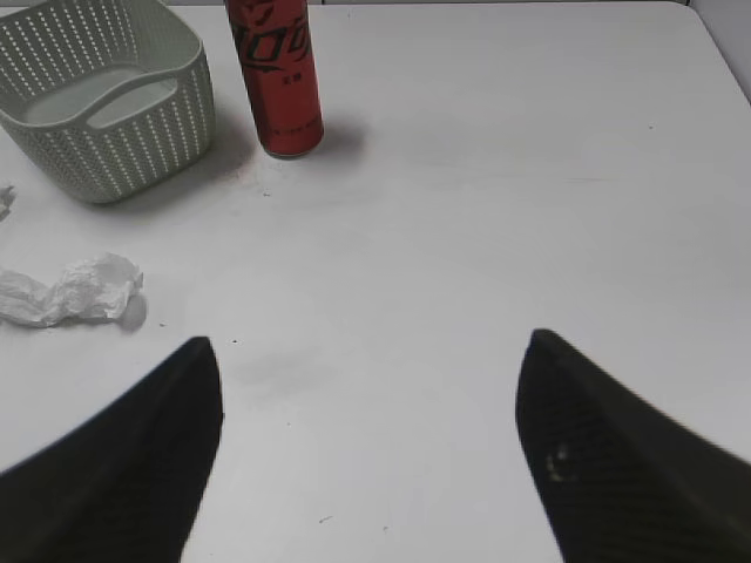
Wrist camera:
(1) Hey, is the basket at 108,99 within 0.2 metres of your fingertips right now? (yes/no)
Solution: no
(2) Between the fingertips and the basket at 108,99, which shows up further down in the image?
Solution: the fingertips
